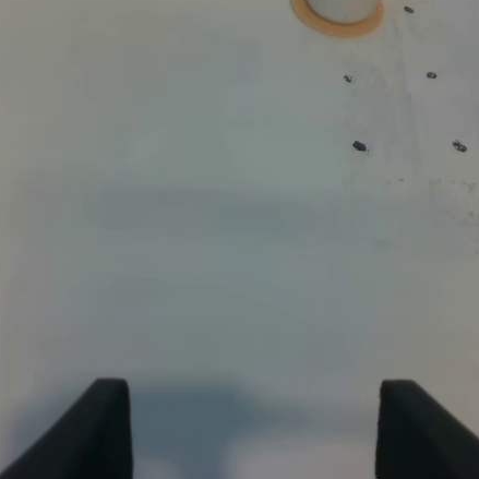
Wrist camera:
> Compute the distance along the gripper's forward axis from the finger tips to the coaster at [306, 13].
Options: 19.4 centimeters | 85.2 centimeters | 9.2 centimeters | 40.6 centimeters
40.6 centimeters
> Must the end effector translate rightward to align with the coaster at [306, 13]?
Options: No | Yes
Yes
